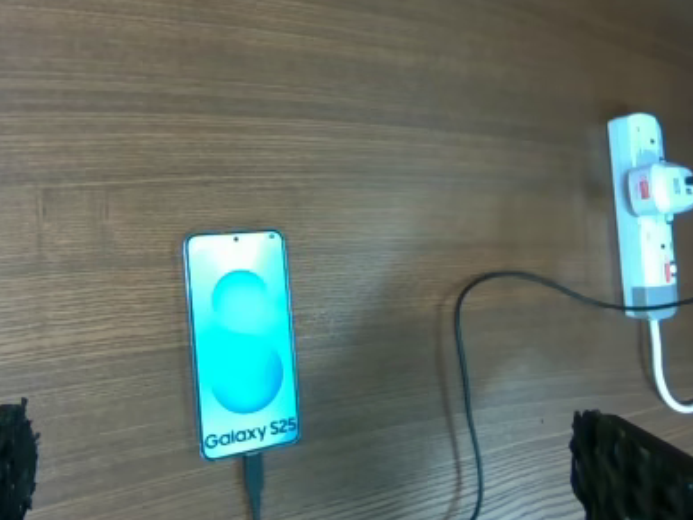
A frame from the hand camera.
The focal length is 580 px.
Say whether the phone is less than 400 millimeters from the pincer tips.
Yes
